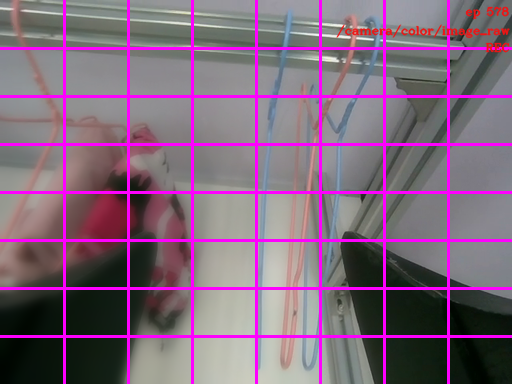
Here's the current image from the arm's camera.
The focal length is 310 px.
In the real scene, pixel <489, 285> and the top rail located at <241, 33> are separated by 0.43 meters, point to point.
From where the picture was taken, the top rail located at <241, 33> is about 0.24 meters away.
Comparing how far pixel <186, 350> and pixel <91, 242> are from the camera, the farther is pixel <186, 350>.
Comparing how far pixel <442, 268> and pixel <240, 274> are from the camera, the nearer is pixel <442, 268>.
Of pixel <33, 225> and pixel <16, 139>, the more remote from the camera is pixel <16, 139>.
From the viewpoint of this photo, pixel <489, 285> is 0.40 meters away.
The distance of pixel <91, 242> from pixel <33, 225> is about 0.07 meters.
